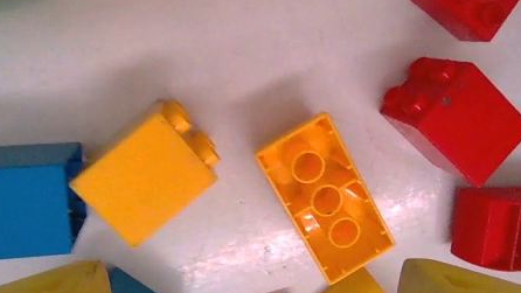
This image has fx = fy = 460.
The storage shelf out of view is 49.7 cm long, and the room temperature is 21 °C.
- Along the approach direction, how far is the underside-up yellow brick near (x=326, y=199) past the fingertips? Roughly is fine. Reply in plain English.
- The underside-up yellow brick near (x=326, y=199) lies ahead of the gripper tips, along the gripper axis, by 78 mm.
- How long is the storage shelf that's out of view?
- 49.7 cm
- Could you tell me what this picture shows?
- Red, yellow and blue toy bricks are scattered on a pale surface, with yellowish gripper fingertips at the bottom edge.
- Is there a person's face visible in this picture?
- No, there is no face in view.
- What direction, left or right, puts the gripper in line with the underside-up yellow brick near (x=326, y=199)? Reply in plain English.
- Relative to my fingers, the underside-up yellow brick near (x=326, y=199) is on my right.
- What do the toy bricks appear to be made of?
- They appear to be made of plastic.
